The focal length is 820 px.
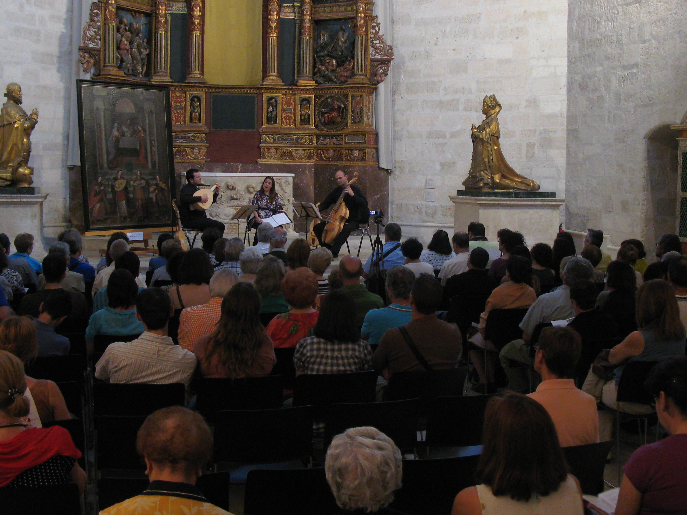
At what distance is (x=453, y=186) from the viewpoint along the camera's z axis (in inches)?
568

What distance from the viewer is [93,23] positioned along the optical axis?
12.8 m

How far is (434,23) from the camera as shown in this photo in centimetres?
1437

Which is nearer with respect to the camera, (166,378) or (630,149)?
(166,378)

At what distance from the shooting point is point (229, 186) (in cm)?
1331

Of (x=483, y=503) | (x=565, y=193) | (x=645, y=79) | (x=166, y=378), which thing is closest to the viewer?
(x=483, y=503)

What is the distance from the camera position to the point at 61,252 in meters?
5.99

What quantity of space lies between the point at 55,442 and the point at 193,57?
11684mm

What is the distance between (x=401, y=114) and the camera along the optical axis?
14.7 meters

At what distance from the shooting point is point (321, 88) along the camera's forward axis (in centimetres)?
1418

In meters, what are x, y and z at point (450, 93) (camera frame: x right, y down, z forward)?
(1.88, -2.88, 14.36)

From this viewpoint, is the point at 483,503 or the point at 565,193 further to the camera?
the point at 565,193

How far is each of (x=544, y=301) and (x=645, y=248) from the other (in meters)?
7.82

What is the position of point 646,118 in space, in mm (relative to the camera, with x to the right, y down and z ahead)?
(4467, -2046, 12074)

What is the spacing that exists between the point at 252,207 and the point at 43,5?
4.91m

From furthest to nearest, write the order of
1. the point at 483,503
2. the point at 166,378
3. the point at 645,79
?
the point at 645,79 → the point at 166,378 → the point at 483,503

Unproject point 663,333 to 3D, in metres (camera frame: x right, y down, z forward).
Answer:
(1.66, 0.40, 4.26)

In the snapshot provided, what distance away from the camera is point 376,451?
7.24 ft

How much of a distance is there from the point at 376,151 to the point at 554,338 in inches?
441

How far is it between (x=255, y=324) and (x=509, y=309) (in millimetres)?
2108

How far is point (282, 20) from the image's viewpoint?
14213 millimetres

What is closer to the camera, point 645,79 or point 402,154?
point 645,79

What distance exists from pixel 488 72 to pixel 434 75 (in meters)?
0.94
